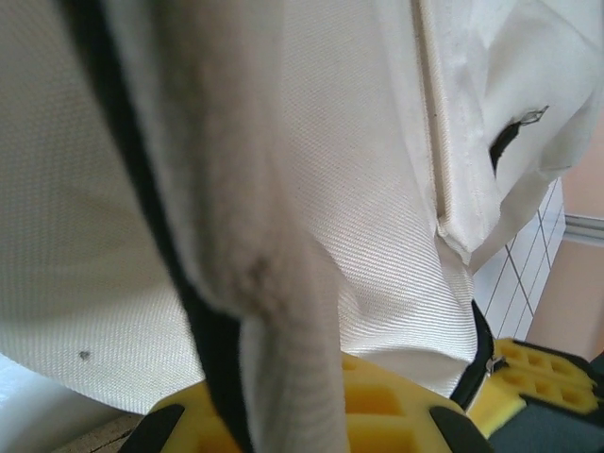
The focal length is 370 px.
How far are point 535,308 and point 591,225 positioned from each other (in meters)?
0.214

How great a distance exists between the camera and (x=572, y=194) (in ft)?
2.263

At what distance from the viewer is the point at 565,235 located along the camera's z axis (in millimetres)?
771

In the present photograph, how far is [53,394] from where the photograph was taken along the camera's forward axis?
12.9 cm

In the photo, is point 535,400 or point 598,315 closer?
point 535,400

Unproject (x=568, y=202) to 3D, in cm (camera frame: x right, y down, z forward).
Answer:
(52.1, -5.1, 71.7)

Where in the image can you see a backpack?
(377, 208)

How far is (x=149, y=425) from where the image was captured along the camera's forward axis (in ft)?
0.193

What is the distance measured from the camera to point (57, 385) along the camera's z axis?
0.130m

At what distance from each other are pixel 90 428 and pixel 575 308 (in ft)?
2.761

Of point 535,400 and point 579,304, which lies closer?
point 535,400

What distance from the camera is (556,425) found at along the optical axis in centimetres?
16.0

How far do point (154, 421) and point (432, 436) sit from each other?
4.4cm

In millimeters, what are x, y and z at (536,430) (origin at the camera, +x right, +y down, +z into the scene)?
(105, 90, 165)

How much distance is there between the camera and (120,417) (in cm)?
14.9

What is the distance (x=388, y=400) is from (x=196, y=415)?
0.114ft

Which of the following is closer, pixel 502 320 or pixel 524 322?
pixel 502 320

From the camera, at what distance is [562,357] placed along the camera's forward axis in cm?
19.4
